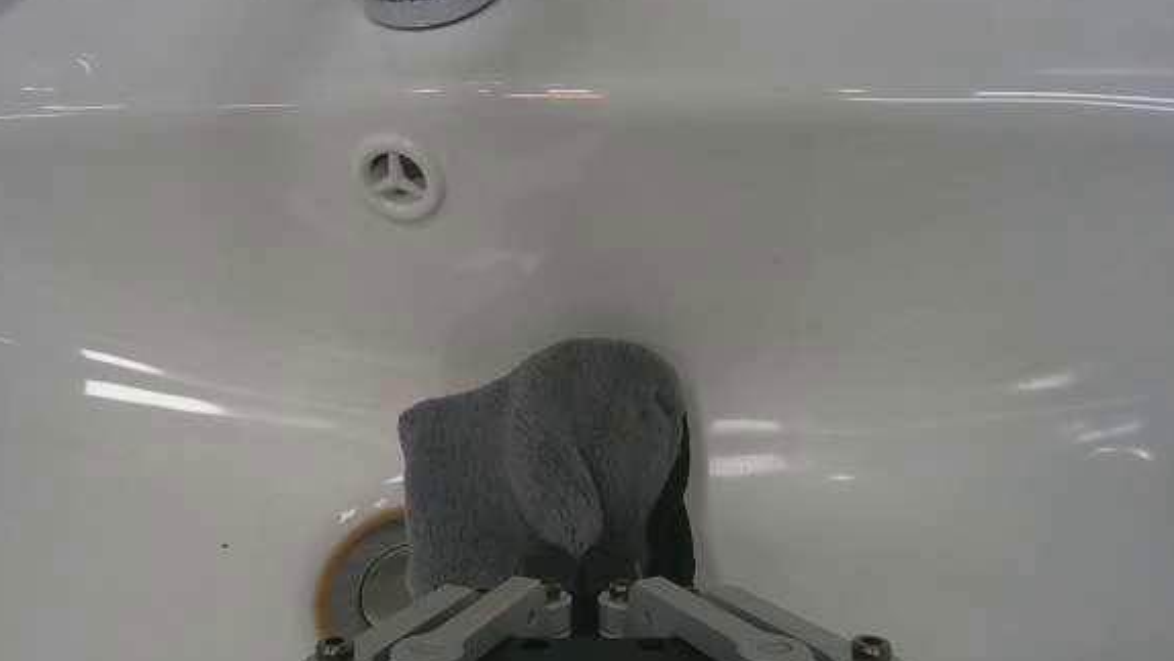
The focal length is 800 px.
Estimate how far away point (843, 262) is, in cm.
22.0
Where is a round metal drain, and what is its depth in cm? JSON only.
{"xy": [401, 183], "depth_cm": 24.1}
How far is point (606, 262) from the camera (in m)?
0.241
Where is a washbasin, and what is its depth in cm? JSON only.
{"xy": [841, 148], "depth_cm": 20.1}
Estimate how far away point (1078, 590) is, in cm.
21.1
